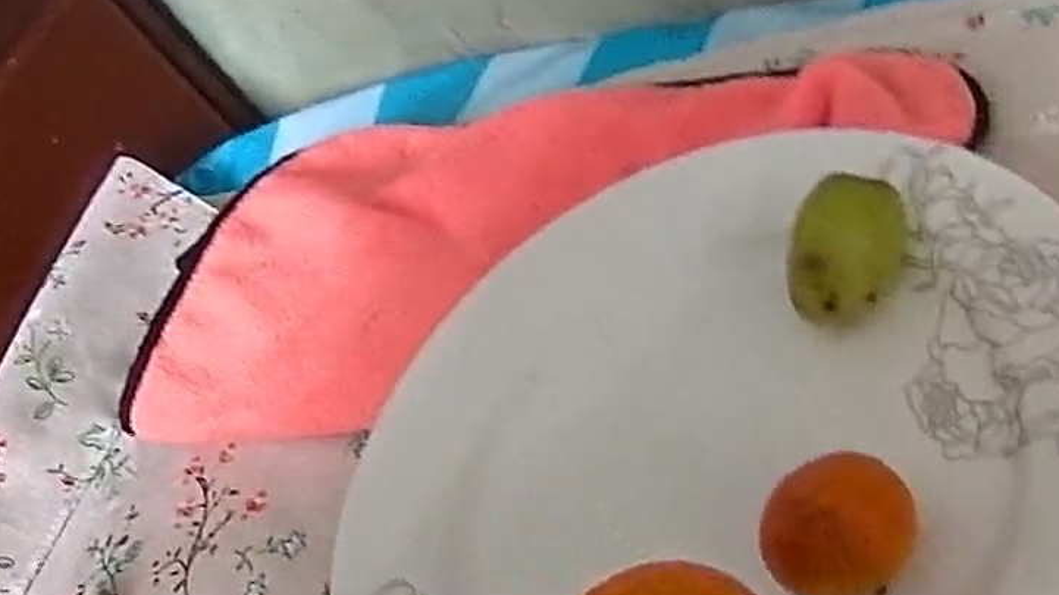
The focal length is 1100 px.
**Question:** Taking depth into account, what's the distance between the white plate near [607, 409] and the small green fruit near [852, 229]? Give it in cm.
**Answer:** 8.0 cm

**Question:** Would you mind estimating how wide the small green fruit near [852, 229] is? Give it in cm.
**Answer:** 2.8 cm

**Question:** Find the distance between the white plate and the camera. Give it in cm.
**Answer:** 28.5 cm

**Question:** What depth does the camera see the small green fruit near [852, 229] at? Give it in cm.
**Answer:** 24.9 cm

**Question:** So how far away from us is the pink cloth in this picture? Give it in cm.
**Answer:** 34.4 cm

